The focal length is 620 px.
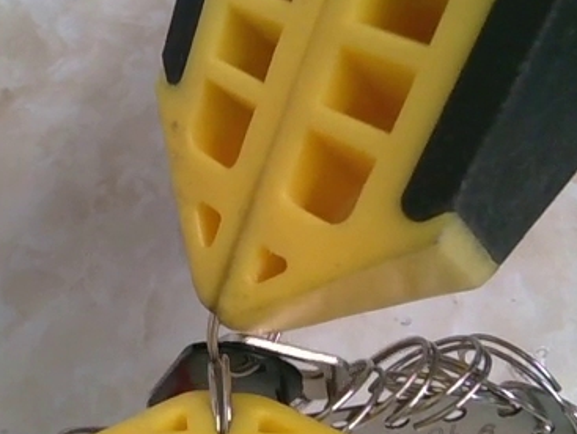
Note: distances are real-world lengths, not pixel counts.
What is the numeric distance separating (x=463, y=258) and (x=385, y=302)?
1.3 cm

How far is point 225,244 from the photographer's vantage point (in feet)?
0.292

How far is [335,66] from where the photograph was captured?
77 mm

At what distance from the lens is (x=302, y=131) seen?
0.259 ft

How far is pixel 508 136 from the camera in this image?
70 millimetres

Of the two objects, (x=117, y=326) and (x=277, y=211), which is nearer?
(x=277, y=211)

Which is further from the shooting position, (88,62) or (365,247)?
(88,62)

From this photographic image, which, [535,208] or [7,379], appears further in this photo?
[7,379]

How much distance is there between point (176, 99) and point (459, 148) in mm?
45

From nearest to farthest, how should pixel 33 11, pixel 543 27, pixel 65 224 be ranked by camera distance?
pixel 543 27, pixel 65 224, pixel 33 11

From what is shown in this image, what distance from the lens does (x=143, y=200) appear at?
0.884 feet

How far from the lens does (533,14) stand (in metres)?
0.063

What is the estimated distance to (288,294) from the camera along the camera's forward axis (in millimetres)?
83

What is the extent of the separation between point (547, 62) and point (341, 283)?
0.034m

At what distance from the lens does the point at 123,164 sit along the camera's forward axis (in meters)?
0.281

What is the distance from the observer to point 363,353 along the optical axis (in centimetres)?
23.4

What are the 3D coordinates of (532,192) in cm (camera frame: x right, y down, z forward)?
(3.2, -0.3, 8.6)

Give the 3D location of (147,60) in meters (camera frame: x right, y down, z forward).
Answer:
(-0.076, -0.084, 0.326)

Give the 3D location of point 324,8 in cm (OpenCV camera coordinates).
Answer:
(0.4, -2.6, 7.7)

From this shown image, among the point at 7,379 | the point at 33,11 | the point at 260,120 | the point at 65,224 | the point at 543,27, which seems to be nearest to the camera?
the point at 543,27

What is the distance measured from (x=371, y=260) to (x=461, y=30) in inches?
1.08

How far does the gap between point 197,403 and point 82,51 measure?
0.939ft
